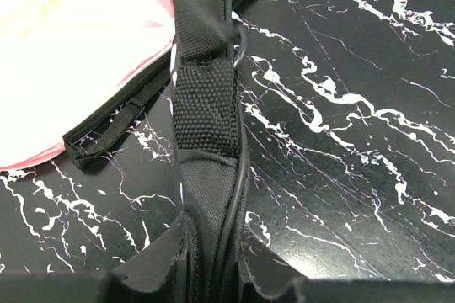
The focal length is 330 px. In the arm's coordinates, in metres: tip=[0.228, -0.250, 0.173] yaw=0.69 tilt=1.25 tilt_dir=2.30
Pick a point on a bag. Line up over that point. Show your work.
Bag: at (53, 53)
Spot straight below the gripper: (212, 220)
Gap right in the image ≈ -0.207 m
Gap up in the image ≈ 0.236 m
Image right, in the arm's axes = (cos(yaw), sin(yaw)) = (cos(0.69), sin(0.69)) = (0.771, 0.637)
Image up, in the arm's axes = (-sin(yaw), cos(yaw)) = (-0.637, 0.771)
Move = gap right × image right + gap up × image up = -0.207 × (0.771, 0.637) + 0.236 × (-0.637, 0.771) = (-0.310, 0.050) m
Goal = tip + move = (0.228, -0.250) + (-0.310, 0.050) = (-0.082, -0.200) m
Distance to move = √((-0.310)² + 0.050²) = 0.314 m
Lined up to begin with (within 0.02 m)? 0.314 ≥ 0.02, so no
